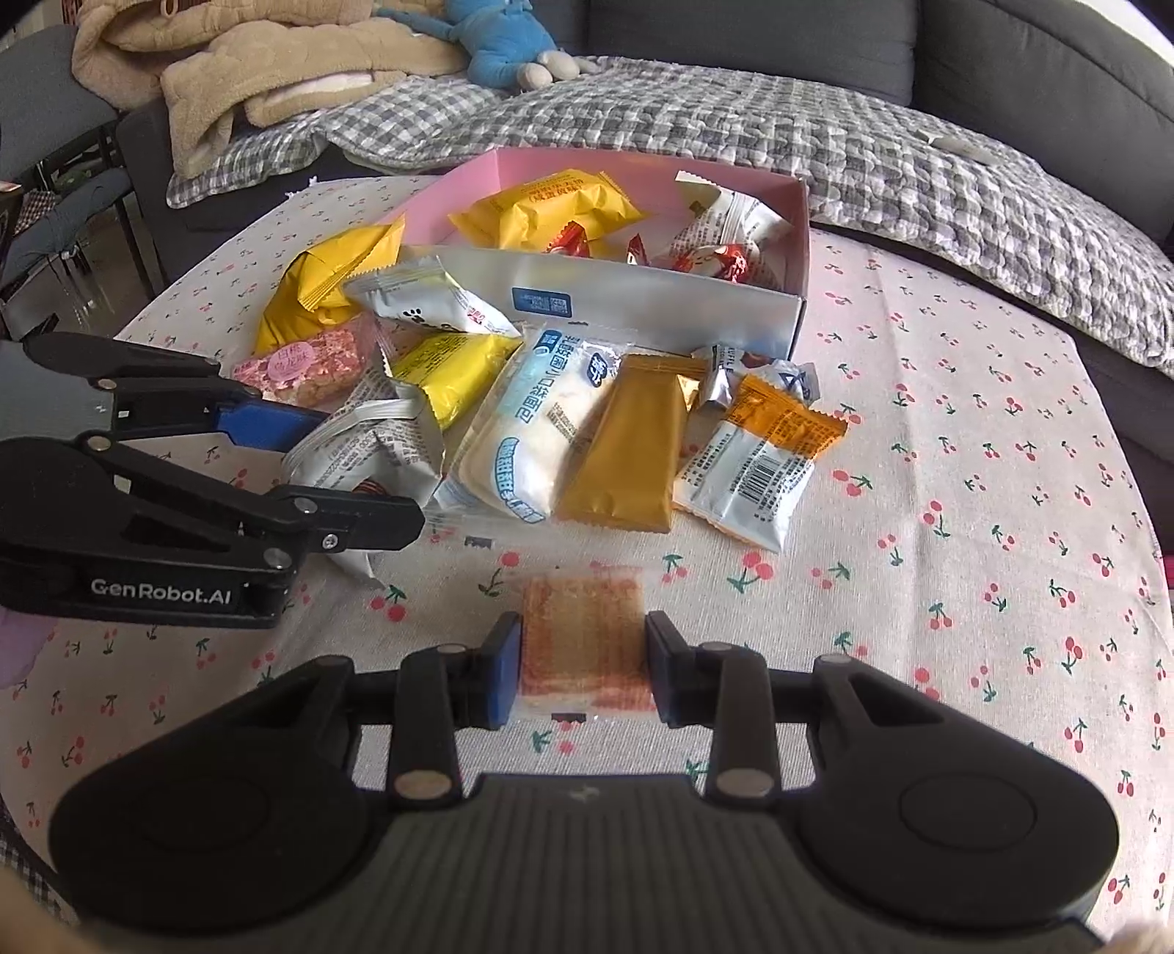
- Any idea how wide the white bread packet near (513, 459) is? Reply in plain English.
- The span of the white bread packet near (513, 459) from edge to edge is 4.0 centimetres.
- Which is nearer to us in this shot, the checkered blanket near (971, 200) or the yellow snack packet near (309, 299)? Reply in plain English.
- In the depth comparison of the checkered blanket near (971, 200) and the yellow snack packet near (309, 299), the closer one is the yellow snack packet.
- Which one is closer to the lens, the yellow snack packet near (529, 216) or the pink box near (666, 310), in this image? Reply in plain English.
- The nearer to the camera, of the yellow snack packet near (529, 216) and the pink box near (666, 310), is the pink box.
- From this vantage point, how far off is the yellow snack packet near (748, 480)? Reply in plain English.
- The camera's distance to the yellow snack packet near (748, 480) comes out to 19.5 centimetres.
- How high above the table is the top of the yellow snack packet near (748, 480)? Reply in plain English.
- Measured up from the table, the highest point of the yellow snack packet near (748, 480) is at 1.8 centimetres.
